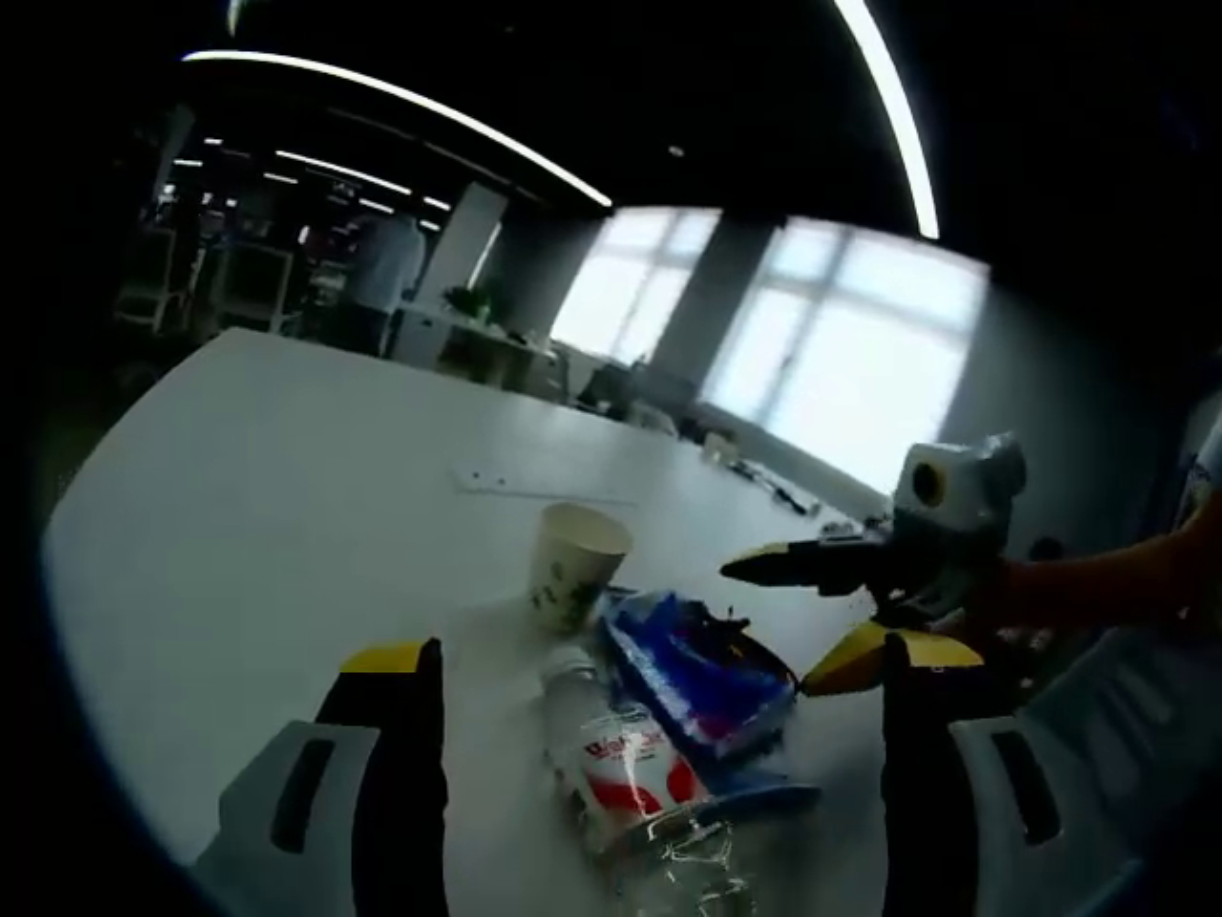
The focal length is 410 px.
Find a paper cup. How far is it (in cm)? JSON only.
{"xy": [583, 558], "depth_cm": 24.9}
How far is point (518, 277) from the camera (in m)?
5.161
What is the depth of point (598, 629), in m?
0.299
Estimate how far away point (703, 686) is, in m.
0.234
